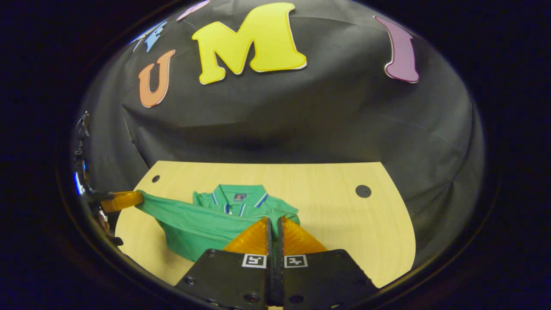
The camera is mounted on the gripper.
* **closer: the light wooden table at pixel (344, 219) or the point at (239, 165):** the light wooden table at pixel (344, 219)
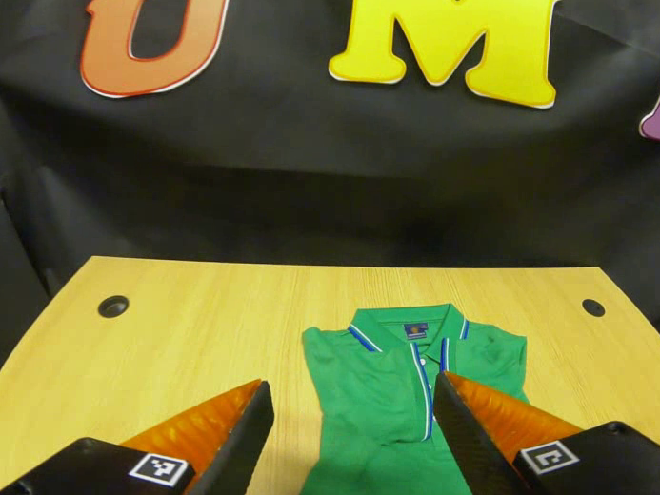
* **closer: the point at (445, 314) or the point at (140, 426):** the point at (140, 426)
